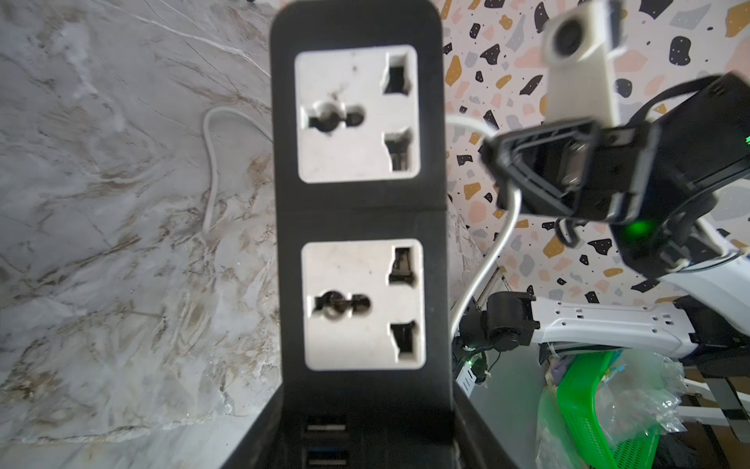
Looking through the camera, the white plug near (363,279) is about 65 mm away.
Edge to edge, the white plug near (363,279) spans 30 mm.
